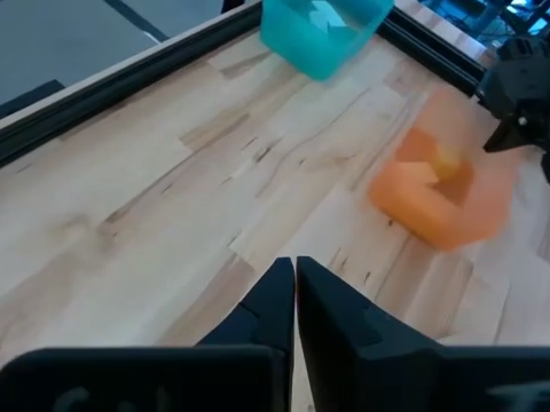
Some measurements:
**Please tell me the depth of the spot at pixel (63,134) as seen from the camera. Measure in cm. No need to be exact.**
34 centimetres

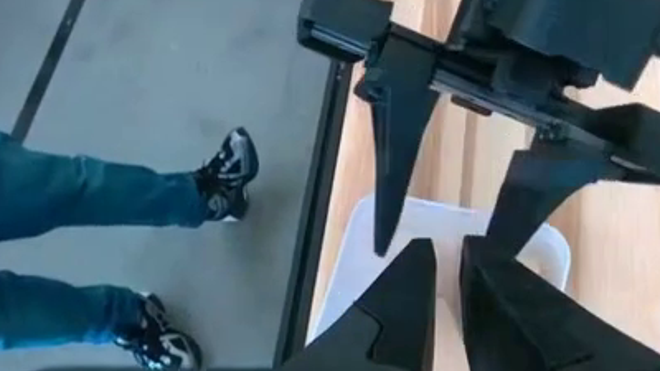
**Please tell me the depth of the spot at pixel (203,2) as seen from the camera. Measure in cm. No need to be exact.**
187 centimetres

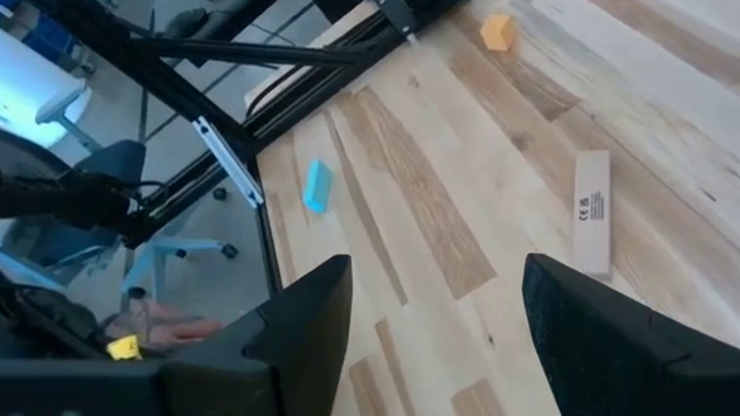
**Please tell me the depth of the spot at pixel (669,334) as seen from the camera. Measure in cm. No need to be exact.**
6 centimetres

